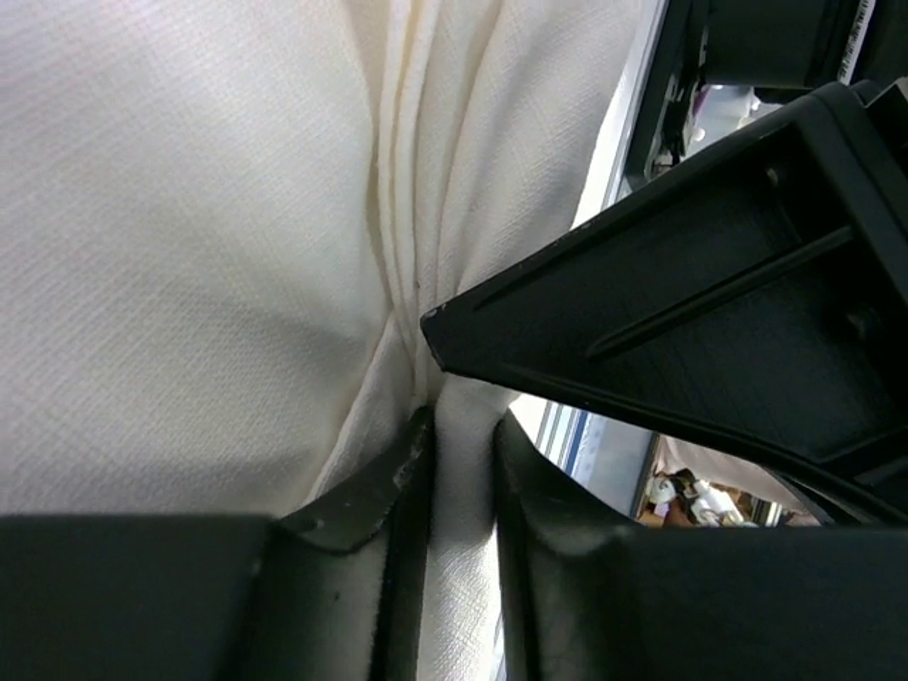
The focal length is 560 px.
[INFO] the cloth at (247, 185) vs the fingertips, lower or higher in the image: higher
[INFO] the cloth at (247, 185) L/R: left
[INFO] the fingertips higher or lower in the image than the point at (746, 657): higher
